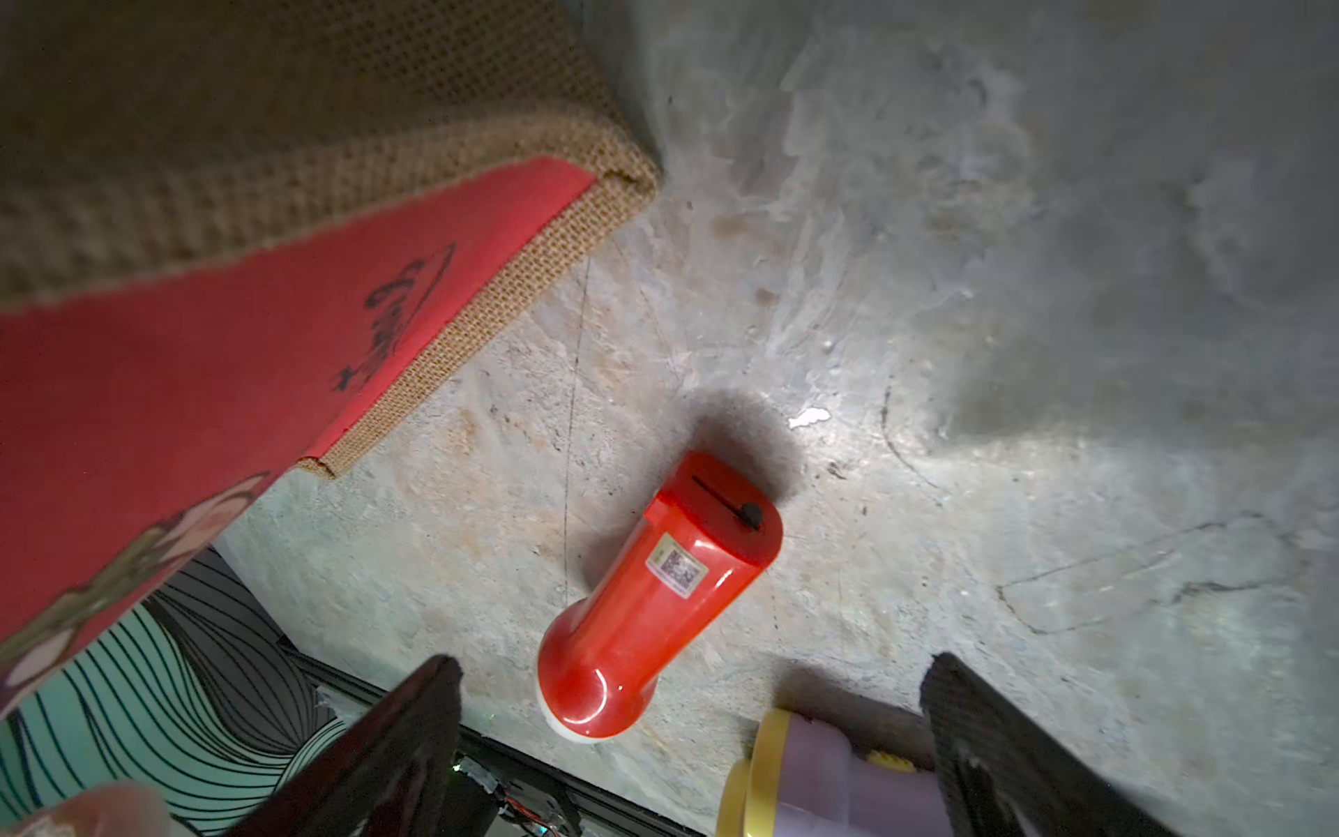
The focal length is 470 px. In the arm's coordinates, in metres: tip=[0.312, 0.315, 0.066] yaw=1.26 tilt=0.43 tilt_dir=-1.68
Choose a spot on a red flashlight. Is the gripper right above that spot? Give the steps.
Red flashlight: pixel (657, 593)
Spot straight below the gripper: (741, 552)
Error right in the picture ≈ -0.022 m
Error up in the picture ≈ -0.019 m
Picture right, in the arm's axes = (cos(yaw), sin(yaw)) = (cos(1.26), sin(1.26)) = (0.306, 0.952)
Picture up, in the arm's axes = (-sin(yaw), cos(yaw)) = (-0.952, 0.306)
Move = error right * picture right + error up * picture up = -0.022 * (0.306, 0.952) + (-0.019) * (-0.952, 0.306) = (0.011, -0.027) m
Goal = tip + move = (0.312, 0.315) + (0.011, -0.027) = (0.323, 0.288) m
Length of the move = sqrt(0.011^2 + (-0.027)^2) = 0.029 m
Lined up (within 0.02 m)? 0.029 >= 0.02, so no
